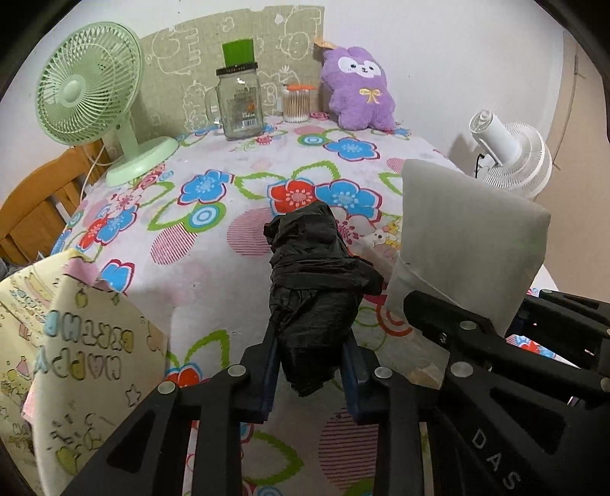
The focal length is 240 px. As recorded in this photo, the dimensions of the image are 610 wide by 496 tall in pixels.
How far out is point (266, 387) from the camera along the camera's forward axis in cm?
7.2

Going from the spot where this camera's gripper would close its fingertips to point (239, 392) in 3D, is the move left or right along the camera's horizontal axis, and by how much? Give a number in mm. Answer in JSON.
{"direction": "left", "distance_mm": 22}

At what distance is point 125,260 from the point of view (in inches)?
7.63

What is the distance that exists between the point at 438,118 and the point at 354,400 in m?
0.75

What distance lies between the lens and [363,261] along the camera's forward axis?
0.379 feet

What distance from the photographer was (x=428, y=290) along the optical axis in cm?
10.3

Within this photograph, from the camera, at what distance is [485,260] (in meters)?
0.07

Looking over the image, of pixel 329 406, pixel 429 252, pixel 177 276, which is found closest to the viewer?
pixel 429 252

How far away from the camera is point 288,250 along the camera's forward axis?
0.11 metres

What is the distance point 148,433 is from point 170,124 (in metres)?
0.59

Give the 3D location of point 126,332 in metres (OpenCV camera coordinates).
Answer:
(-0.097, 0.035, 0.095)

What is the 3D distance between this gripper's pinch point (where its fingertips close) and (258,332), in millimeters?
39

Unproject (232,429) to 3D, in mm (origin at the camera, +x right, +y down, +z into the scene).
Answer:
(-21, 46, 52)

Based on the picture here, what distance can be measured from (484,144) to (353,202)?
0.54 meters

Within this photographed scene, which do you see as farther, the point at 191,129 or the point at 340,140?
the point at 191,129

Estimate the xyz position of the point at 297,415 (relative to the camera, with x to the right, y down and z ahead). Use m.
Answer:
(-0.006, 0.086, 0.117)

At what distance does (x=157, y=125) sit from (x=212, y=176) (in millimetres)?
324

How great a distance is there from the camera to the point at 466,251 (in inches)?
3.09

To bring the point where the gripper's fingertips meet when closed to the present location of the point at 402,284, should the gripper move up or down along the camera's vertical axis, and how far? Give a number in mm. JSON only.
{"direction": "up", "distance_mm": 26}

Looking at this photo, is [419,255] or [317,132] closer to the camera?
[419,255]

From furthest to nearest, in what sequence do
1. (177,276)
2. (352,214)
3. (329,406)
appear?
1. (352,214)
2. (177,276)
3. (329,406)

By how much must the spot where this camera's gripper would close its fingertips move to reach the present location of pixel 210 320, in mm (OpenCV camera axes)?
(-69, 4, 25)

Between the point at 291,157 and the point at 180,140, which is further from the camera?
the point at 180,140

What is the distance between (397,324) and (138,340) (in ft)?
0.55

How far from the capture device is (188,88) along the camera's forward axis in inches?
13.82

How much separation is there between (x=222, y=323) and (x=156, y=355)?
0.05m

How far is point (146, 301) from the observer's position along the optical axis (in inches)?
6.45
